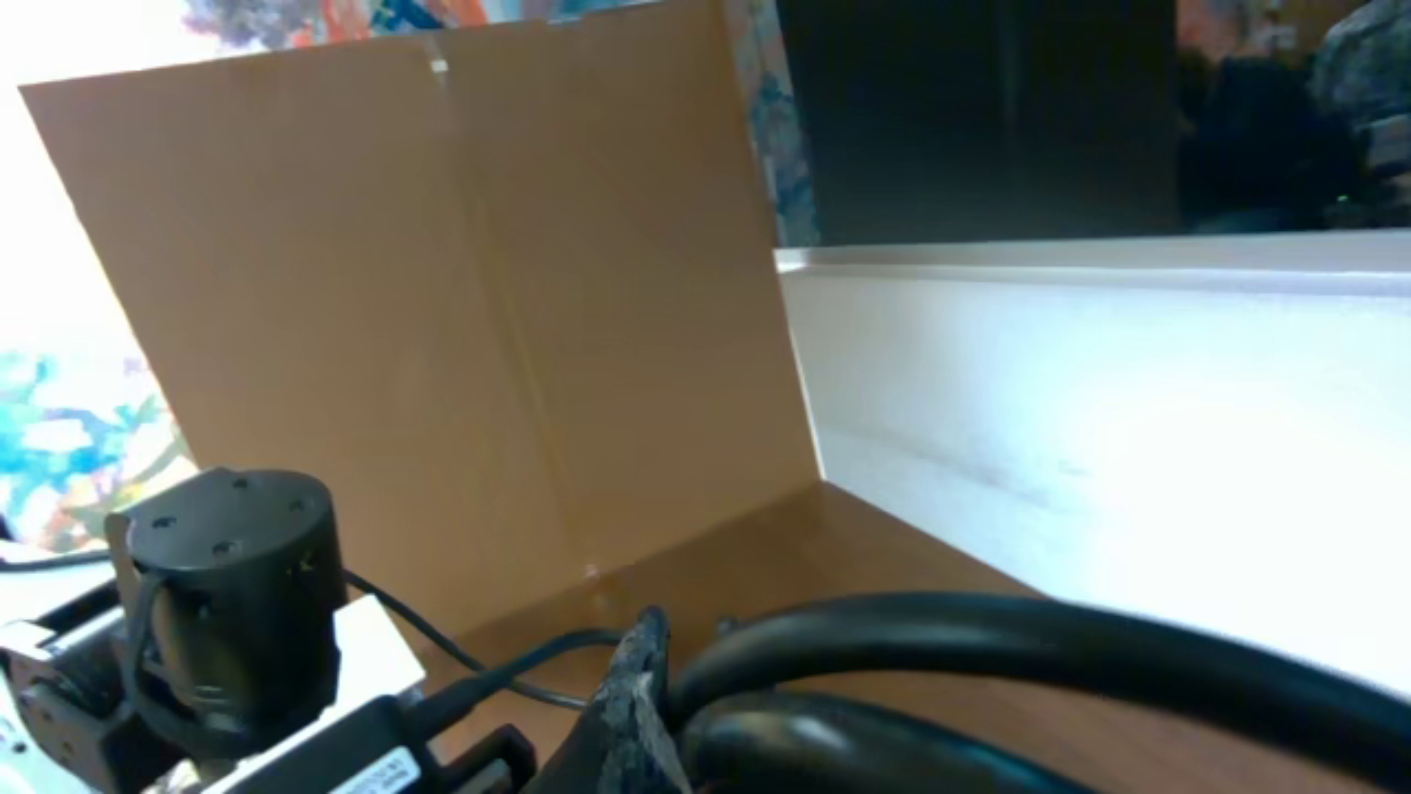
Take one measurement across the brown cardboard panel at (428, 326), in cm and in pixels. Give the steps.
Actual span ≈ 81.7 cm
Edges: (157, 375), (771, 266)
Span in the image = √((771 - 157)² + (375 - 266)²) = 624 px
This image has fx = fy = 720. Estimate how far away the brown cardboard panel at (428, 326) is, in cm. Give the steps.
Distance = focal length · actual span / span in the image = 720 · 81.7 / 624 = 94.3 cm
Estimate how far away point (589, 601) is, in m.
1.034
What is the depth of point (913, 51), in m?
1.144
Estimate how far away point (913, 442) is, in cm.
94.7
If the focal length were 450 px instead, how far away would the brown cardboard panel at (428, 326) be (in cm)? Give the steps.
Distance = focal length · actual span / span in the image = 450 · 81.7 / 624 = 58.9 cm
